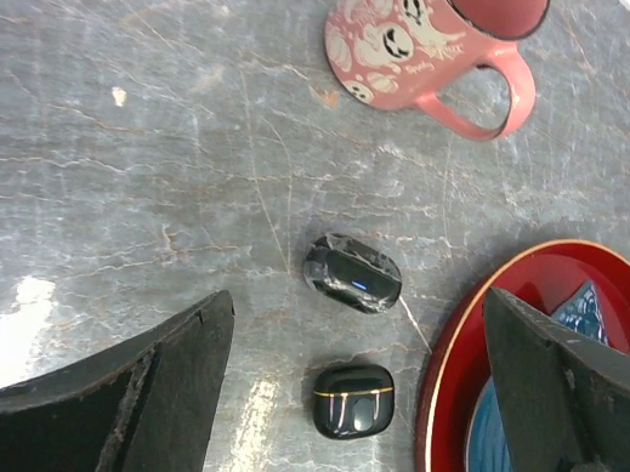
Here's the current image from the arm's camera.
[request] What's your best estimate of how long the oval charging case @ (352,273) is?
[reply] around 6.2cm
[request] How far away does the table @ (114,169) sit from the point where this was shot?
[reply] around 25.3cm
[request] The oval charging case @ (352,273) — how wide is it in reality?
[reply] around 3.9cm
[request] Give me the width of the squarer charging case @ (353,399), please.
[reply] around 5.1cm
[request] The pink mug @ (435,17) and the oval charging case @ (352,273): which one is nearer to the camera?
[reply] the pink mug
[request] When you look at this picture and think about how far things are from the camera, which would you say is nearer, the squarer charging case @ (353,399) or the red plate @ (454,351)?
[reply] the squarer charging case
